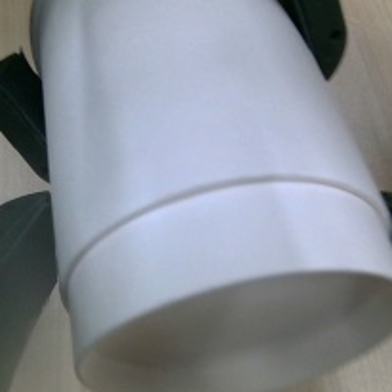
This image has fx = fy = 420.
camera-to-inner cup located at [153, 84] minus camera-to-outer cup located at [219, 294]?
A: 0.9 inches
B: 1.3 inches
A
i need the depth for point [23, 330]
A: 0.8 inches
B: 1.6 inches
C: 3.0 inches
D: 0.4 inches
C
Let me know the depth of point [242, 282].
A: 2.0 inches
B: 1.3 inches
A
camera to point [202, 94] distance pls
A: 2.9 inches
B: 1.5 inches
A
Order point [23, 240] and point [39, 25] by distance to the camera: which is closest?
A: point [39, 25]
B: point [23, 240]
B
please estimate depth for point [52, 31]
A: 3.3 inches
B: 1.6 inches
A
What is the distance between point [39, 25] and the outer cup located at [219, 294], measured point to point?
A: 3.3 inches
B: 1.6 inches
A
